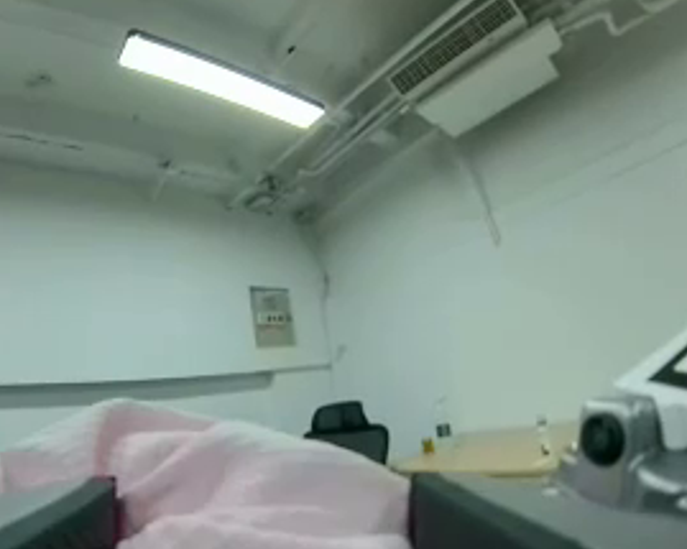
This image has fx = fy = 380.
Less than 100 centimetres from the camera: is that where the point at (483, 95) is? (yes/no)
No
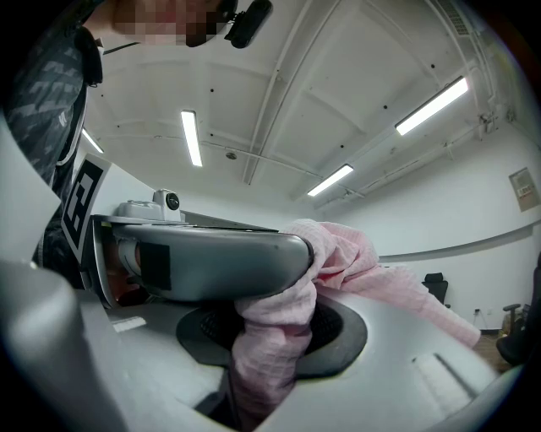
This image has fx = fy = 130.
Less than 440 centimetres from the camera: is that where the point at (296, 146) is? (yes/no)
Yes
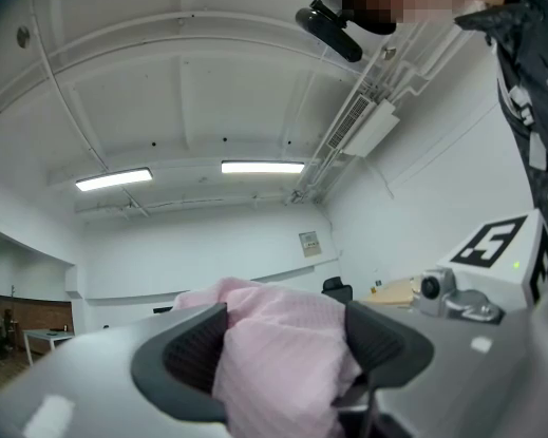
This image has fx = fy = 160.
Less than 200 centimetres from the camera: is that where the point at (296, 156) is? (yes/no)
No
